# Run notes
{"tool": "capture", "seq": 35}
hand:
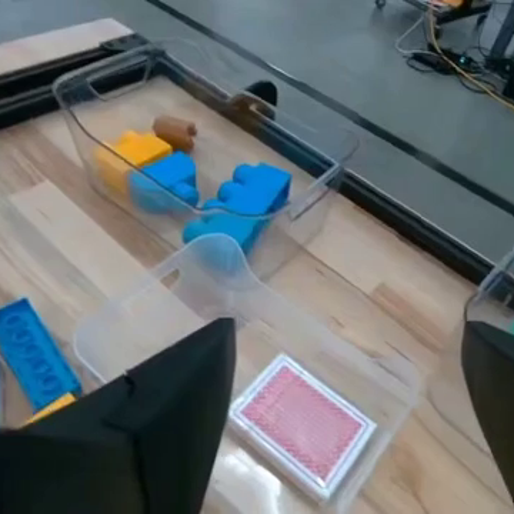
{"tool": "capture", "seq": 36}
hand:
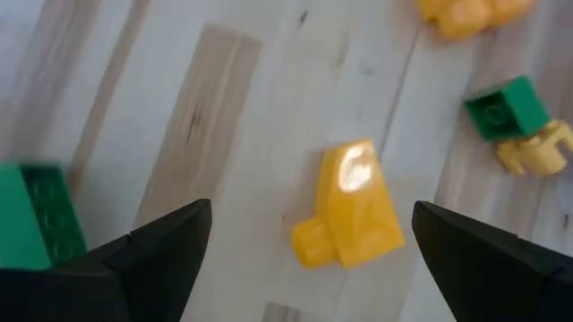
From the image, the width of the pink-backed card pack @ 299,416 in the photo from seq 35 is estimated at 9.6 centimeters.
